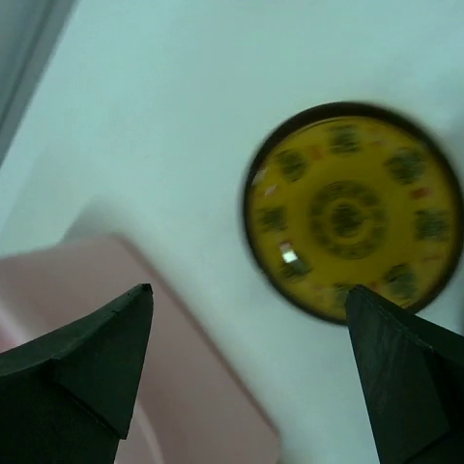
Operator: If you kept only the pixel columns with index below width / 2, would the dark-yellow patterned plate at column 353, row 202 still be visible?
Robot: no
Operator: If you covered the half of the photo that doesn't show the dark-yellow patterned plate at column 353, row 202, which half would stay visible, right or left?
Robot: right
